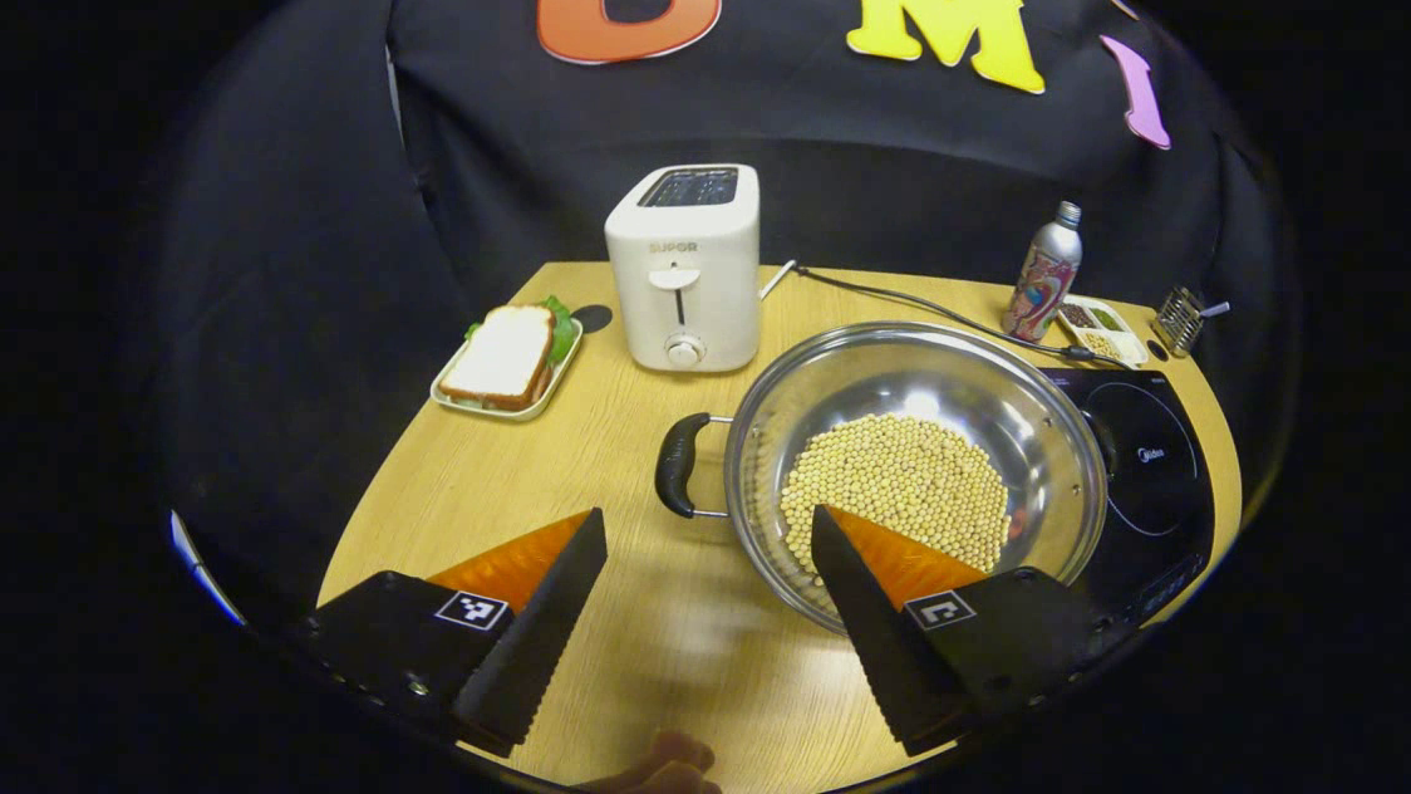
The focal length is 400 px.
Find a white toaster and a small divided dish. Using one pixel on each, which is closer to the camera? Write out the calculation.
White toaster: pixel (684, 224), depth ≈ 27.3 cm
Small divided dish: pixel (438, 396), depth ≈ 31.3 cm
Compare the depths: 27.3 < 31.3
Answer: white toaster
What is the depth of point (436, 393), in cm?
31.2
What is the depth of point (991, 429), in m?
0.26
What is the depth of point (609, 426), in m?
0.31
